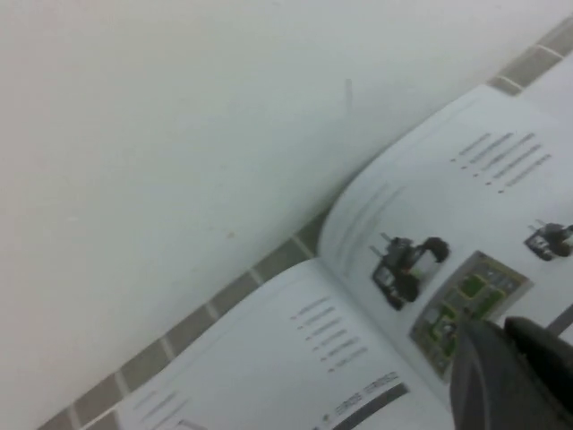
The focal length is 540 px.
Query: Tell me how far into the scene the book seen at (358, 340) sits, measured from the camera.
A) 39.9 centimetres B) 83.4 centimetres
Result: A)
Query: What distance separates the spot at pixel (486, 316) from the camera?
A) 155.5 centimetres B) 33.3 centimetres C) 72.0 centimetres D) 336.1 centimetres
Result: B)
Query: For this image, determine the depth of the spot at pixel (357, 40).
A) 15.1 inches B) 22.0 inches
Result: A)
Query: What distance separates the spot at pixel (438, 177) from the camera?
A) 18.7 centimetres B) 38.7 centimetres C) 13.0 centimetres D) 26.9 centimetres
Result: B)
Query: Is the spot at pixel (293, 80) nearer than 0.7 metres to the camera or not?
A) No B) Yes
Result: B)
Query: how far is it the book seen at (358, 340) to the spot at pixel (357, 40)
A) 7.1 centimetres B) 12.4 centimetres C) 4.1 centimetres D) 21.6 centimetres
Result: D)
